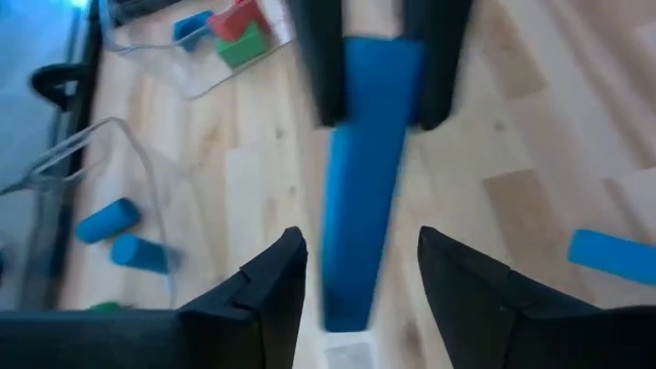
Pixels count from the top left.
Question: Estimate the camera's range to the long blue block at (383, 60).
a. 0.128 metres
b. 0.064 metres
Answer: b.

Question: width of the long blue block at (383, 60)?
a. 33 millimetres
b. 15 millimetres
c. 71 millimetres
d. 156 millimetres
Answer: b.

